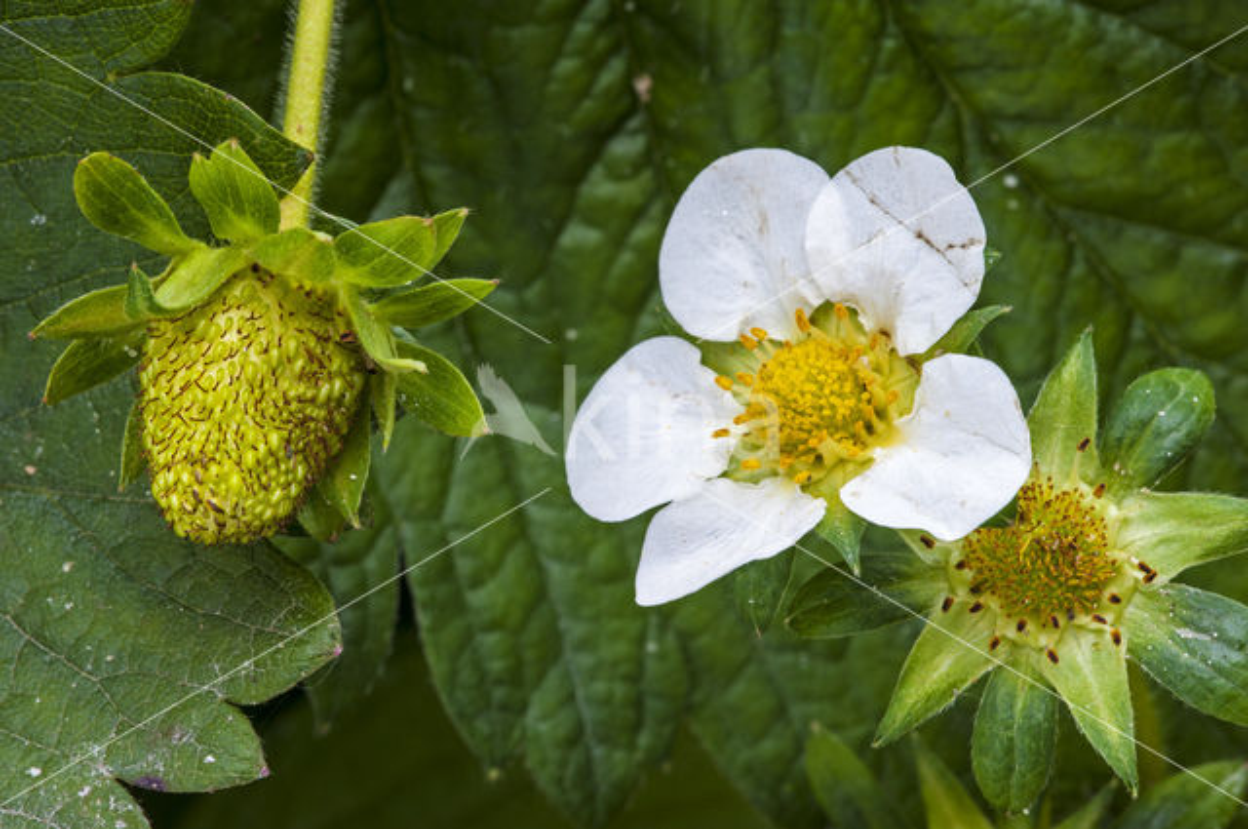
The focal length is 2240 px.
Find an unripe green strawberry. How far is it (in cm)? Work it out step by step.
Location: (246, 404)
Endpoints: (192, 539), (295, 285)
Size in the image = sqrt((295 - 192)^2 + (539 - 285)^2) = 274 px
True size: about 1.5 cm
Depth = focal length * true size / size in the image = 2240 * 1.5 / 274 = 12.3 cm
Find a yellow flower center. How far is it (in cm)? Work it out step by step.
Location: (816, 398)
Endpoints: (730, 471), (894, 350)
Size in the image = sqrt((894 - 730)^2 + (471 - 350)^2) = 204 px
True size: about 1.2 cm
Depth = focal length * true size / size in the image = 2240 * 1.2 / 204 = 13.2 cm
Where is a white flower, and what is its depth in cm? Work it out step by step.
Location: (802, 369)
Endpoints: (638, 599), (970, 197)
Size in the image = sqrt((970 - 638)^2 + (599 - 197)^2) = 521 px
True size: about 3.0 cm
Depth = focal length * true size / size in the image = 2240 * 3.0 / 521 = 12.9 cm
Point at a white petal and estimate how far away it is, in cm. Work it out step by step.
Location: (897, 244)
Endpoints: (862, 157), (938, 338)
Size in the image = sqrt((938 - 862)^2 + (338 - 157)^2) = 196 px
True size: about 1.1 cm
Depth = focal length * true size / size in the image = 2240 * 1.1 / 196 = 12.6 cm
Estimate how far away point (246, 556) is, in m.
0.134
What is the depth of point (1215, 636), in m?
0.121
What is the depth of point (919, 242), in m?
0.124
